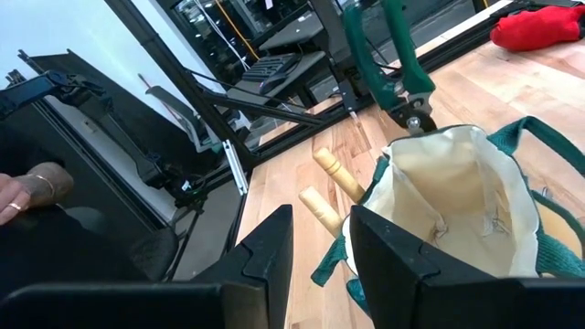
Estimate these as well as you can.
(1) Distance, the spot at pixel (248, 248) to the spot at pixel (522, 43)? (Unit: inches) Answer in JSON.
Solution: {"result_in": 26.3}
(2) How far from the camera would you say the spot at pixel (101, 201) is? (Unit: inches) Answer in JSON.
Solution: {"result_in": 99.5}
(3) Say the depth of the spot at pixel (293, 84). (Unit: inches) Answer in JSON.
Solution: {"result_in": 43.5}
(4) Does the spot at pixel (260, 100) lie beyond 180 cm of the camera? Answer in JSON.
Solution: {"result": false}
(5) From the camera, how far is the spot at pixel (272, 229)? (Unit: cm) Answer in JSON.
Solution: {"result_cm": 8.1}
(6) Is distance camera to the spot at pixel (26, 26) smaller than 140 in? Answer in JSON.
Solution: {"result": true}
